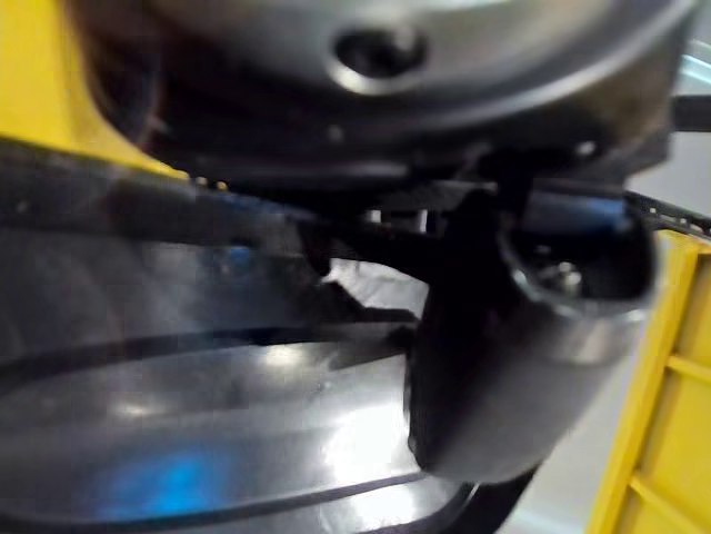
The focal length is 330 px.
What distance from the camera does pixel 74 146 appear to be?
0.105m

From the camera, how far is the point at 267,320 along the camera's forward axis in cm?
7.6

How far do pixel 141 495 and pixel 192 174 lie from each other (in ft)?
0.242

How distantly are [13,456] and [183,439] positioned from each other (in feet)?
0.113

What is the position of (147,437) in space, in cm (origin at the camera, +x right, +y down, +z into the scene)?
(-5.4, 3.6, 8.0)

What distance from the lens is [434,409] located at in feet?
0.211

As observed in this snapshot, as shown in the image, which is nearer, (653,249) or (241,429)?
(653,249)

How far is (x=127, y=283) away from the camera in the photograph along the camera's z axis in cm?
6.4

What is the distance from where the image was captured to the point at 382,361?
8.5 cm

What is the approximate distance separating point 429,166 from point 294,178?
2.4 centimetres

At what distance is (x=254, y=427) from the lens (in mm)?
91

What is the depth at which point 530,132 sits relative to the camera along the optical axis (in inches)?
2.14

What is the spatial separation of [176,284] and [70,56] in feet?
0.333

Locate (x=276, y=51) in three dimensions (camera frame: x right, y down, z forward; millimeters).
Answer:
(-14, -34, 48)

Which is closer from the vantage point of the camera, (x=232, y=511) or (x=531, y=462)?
(x=531, y=462)

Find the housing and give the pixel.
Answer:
(223, 446)

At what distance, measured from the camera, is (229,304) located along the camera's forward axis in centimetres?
6.9

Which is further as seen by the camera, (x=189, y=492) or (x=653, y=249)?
(x=189, y=492)
